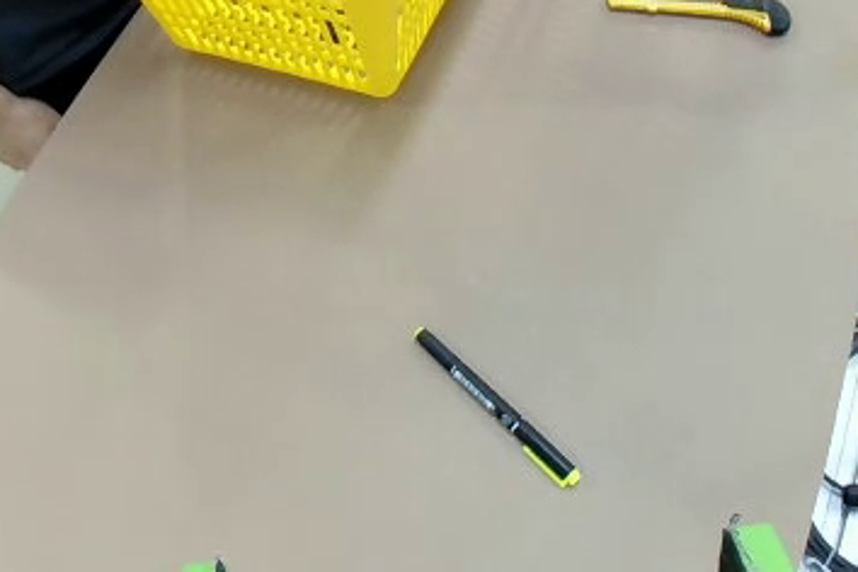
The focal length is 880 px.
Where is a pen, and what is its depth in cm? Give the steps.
Pixel: (468, 381)
Endpoints: (419, 329), (574, 483)
Span in pixels = √((574 − 419)² + (483 − 329)²) = 218 px
Real span ≈ 13.2 cm
Distance = focal length × real span ÷ span in pixels = 880 × 13.2 ÷ 218 = 53.3 cm
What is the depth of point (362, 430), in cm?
52.0
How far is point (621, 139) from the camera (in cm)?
59.4
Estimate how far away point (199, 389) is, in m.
0.539
